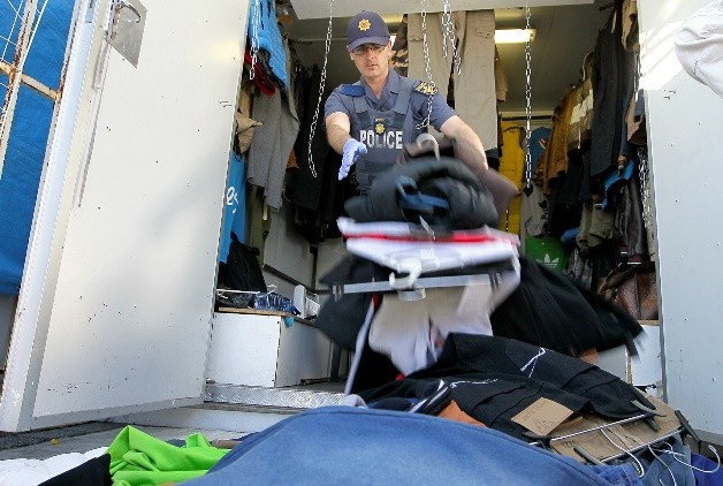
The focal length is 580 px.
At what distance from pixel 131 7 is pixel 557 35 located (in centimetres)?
309

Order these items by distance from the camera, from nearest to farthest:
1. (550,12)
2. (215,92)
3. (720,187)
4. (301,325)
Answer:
(720,187) < (215,92) < (301,325) < (550,12)

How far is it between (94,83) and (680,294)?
2129 millimetres

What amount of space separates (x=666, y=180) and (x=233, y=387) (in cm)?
195

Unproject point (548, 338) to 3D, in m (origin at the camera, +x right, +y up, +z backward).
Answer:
(0.33, -0.17, -1.02)

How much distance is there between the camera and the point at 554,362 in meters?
0.92

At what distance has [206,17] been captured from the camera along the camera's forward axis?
2285mm

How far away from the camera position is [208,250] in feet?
7.78

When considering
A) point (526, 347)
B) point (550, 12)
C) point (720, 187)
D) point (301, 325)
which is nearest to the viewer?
point (526, 347)

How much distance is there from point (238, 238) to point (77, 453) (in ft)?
6.27

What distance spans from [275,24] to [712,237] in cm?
248

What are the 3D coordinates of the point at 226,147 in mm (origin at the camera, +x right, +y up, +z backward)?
(-588, 413, -2506)

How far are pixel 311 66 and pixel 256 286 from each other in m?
2.08

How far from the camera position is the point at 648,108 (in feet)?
8.08

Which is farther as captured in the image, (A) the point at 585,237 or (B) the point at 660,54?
(A) the point at 585,237

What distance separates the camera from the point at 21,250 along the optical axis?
6.63 ft

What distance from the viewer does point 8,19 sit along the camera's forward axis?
185 cm

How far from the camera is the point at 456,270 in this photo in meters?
0.87

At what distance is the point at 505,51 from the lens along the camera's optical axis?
4.13m

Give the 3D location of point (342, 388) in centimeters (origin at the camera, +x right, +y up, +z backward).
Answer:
(-10, -80, -316)

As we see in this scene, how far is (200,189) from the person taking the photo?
7.51ft

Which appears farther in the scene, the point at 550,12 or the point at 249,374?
the point at 550,12

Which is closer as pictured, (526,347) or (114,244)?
(526,347)
